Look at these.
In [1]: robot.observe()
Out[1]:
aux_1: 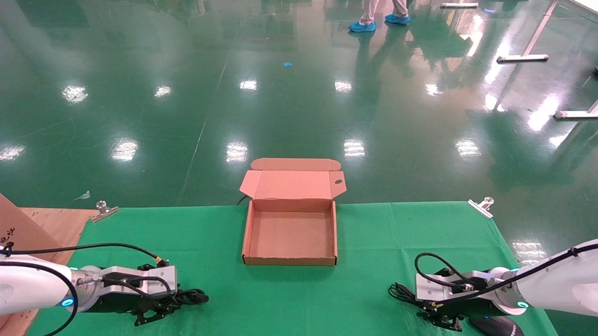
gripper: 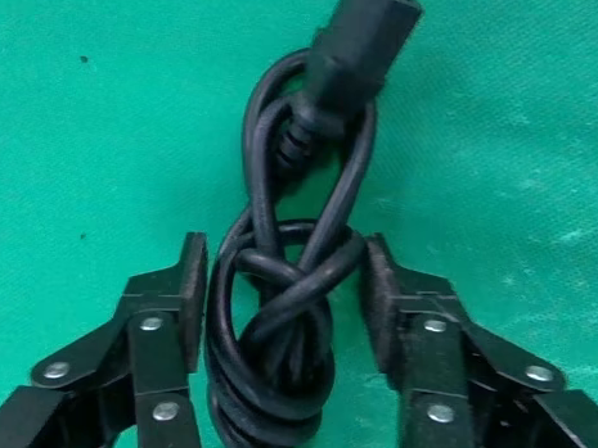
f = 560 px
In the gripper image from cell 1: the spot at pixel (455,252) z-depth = 18.7 cm
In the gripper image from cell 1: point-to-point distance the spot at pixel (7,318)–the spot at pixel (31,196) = 5.0 cm
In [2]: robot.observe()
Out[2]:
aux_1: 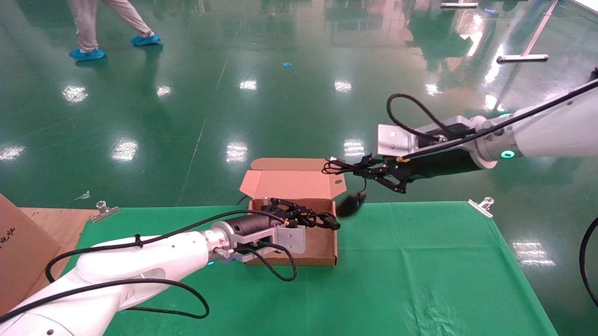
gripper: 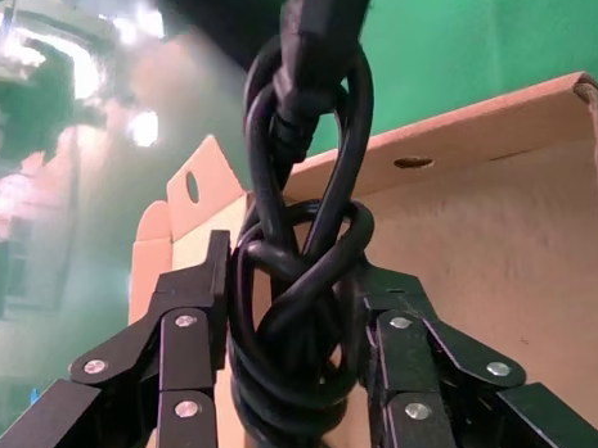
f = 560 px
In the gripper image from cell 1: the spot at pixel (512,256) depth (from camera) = 18.6 cm
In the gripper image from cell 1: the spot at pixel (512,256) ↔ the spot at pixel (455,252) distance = 1.8 cm
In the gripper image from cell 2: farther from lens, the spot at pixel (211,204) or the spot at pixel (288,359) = The spot at pixel (211,204)
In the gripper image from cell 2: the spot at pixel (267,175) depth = 15.1 cm
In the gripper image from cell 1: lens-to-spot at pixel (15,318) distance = 20.9 cm
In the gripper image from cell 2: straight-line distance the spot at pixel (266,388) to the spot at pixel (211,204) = 26.0 cm
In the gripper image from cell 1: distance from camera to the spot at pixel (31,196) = 20.5 cm
